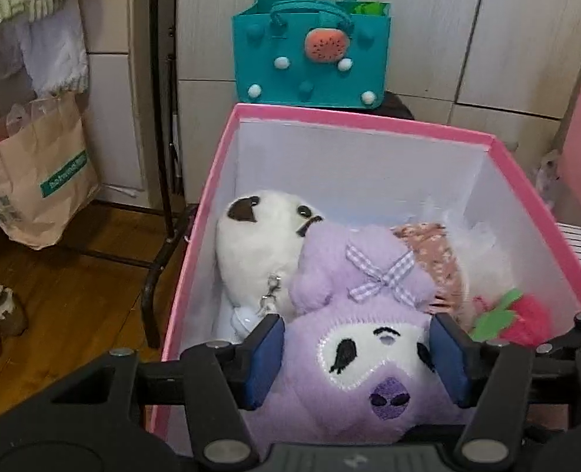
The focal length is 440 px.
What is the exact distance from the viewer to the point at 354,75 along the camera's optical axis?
81.1cm

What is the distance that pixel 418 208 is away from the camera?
1.160 feet

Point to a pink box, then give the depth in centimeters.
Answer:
[365,120], 31.2 centimeters

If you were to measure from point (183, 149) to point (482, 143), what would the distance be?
948 mm

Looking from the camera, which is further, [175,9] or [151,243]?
[151,243]

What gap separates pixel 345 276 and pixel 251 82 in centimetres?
73.5

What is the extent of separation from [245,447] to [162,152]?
3.021ft

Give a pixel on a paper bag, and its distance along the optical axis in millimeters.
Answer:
(36, 170), 947 millimeters

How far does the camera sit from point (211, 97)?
1042 mm

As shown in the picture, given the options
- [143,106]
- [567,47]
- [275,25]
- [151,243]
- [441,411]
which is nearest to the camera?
[441,411]

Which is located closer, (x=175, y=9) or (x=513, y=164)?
(x=513, y=164)

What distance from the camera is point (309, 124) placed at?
31.6 centimetres

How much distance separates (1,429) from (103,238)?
1354mm

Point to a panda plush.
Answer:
[259,241]

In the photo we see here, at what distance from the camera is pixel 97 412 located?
2.66 inches

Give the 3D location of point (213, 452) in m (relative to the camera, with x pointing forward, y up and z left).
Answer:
(0.061, -0.033, 0.013)

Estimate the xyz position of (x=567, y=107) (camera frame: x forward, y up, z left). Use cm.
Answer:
(101.5, 36.1, -76.6)

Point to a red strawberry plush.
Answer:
(524, 318)

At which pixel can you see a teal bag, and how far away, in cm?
[312, 53], 75.0 cm

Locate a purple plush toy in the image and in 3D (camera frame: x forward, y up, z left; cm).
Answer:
[359, 406], at (13.0, -5.4, -2.1)

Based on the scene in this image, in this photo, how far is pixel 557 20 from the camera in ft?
2.814

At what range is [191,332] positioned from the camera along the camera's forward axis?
189 millimetres

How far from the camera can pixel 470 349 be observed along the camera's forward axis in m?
0.108
